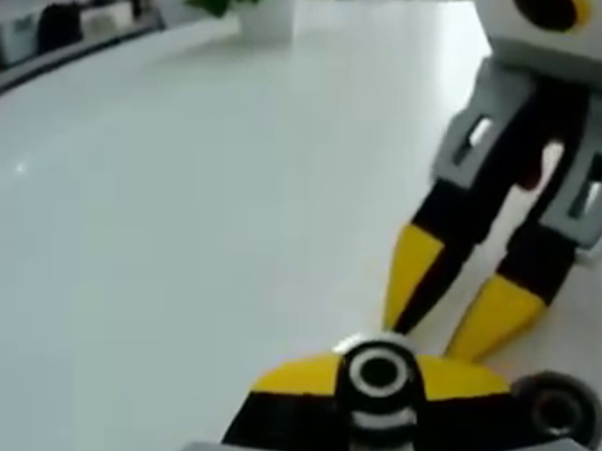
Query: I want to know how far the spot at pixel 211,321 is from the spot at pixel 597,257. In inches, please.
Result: 6.4 in.
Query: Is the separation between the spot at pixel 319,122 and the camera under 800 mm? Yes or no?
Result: Yes.
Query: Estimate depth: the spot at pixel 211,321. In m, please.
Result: 0.173 m.
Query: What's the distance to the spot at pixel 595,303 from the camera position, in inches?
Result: 5.7 in.
